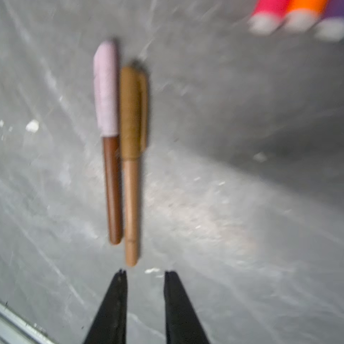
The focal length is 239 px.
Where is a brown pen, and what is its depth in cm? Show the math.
Pixel: (114, 192)
Edge pixels: (104, 42), (110, 242)
Size in pixels = √((110 - 104)² + (242 - 42)²) = 200 px
Actual size ≈ 13.7 cm
Depth = focal length · actual size / size in pixels = 239 · 13.7 / 200 = 16.4 cm
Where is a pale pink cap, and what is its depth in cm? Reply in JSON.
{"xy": [107, 89], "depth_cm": 16.3}
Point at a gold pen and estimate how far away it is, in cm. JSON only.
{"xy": [131, 207], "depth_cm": 17.5}
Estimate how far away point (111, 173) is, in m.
0.174
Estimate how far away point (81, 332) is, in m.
0.226
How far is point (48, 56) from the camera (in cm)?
18.8
